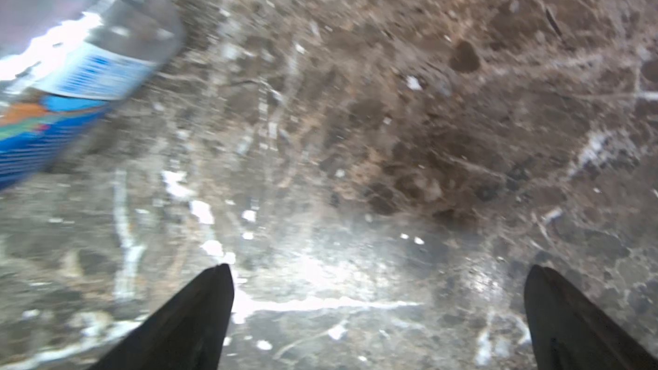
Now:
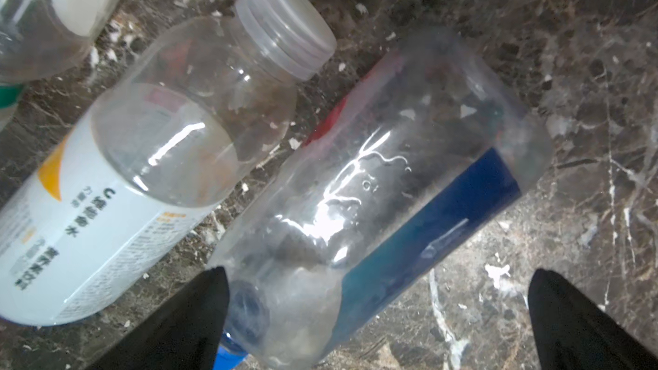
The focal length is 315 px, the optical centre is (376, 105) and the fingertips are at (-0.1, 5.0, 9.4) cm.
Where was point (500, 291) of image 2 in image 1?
[174, 196]
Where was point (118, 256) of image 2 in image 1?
out of view
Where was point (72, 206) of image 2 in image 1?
out of view
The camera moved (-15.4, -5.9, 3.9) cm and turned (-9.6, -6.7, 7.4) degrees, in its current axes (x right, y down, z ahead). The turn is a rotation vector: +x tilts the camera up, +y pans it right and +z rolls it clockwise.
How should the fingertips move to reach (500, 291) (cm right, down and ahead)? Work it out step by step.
Match in image 1: (174, 196)
Lens distortion: small
Without the rotation = (174, 196) rotated by (9.6, 6.7, -7.4) degrees = (237, 158)
Parallax in x = 237 − 500 = -263 px
Pixels from centre = 237 − 376 = -139 px
Depth = (focal length × move right − pixels from centre × move ahead) ÷ parallax = (315 × (-15.4) − (-139) × 3.9) ÷ (-263) = (-4851 − (-542.1)) ÷ (-263) = -4308.9 ÷ (-263) = 16.4 cm
Right of the camera ≈ 6.5 cm
Down from the camera ≈ 9.1 cm
Offset = (right, down, depth) − fingertips = (6.5, 9.1, 16.4) − (-0.1, 5.0, 9.4) = (6.6, 4.1, 7.0) cm
Between the fingers? no
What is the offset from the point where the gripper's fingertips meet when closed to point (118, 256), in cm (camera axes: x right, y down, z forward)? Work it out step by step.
Match in image 1: out of view, so can't triangulate
Depth by eye ≈ 13.2 cm
Right of the camera ≈ -10.9 cm
Down from the camera ≈ 5.9 cm
Offset = (right, down, depth) − fingertips = (-10.9, 5.9, 13.2) − (-0.1, 5.0, 9.4) = (-10.8, 0.9, 3.8) cm
Between the fingers? no
